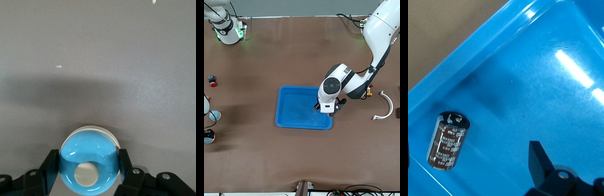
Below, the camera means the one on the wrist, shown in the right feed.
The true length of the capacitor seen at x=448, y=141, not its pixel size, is 0.052 m.
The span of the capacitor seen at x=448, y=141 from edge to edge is 0.027 m.
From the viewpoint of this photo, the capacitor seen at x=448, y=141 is 0.174 m away.
